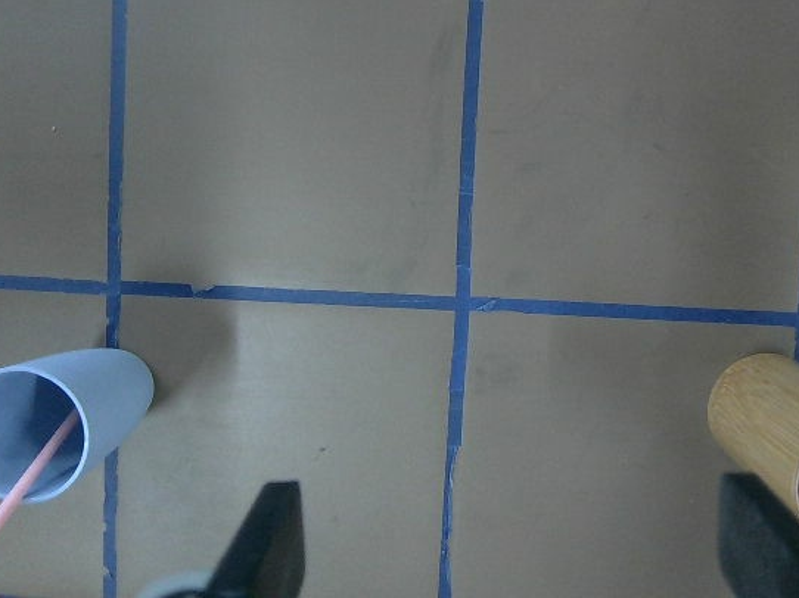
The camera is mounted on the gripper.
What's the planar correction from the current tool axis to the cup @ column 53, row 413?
left by 284 mm, down by 83 mm
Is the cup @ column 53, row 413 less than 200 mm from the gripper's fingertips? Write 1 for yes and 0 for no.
0
